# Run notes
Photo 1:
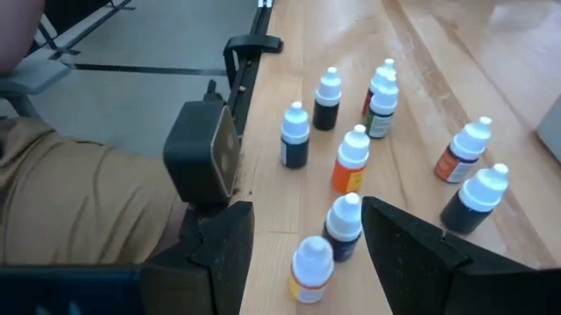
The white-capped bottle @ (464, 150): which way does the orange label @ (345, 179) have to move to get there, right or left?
right
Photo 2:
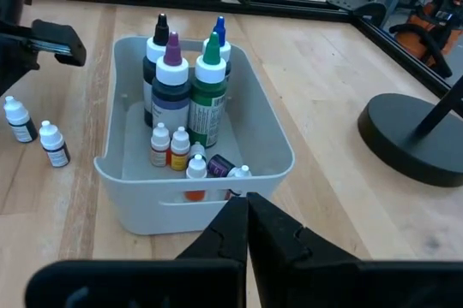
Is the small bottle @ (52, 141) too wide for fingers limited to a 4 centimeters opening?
no
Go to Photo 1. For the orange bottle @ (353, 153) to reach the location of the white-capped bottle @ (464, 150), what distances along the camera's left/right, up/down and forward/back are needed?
right 7.0 centimeters, then up 0.2 centimeters, then forward 1.0 centimeters
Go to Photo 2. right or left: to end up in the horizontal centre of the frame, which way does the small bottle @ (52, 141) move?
right
